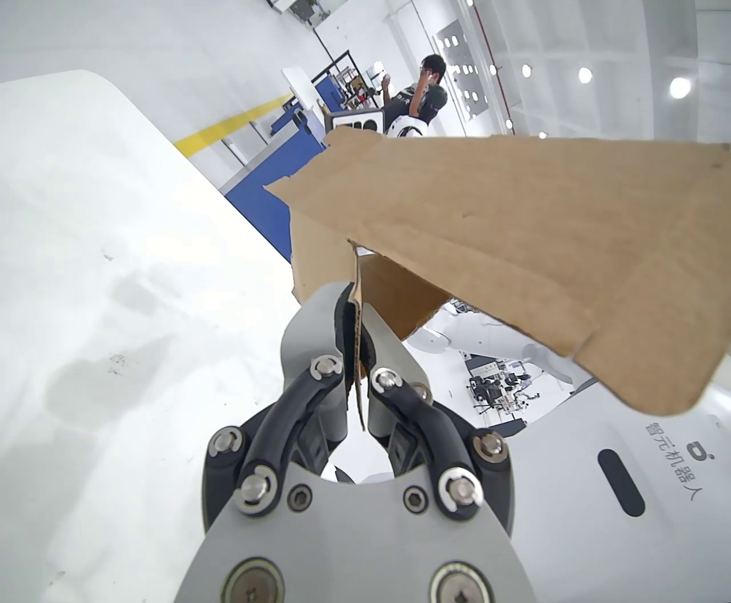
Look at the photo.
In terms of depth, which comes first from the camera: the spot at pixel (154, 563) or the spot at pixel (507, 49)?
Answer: The spot at pixel (154, 563).
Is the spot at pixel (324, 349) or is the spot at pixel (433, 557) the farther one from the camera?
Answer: The spot at pixel (324, 349).
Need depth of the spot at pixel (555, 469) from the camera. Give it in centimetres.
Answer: About 32.4cm.
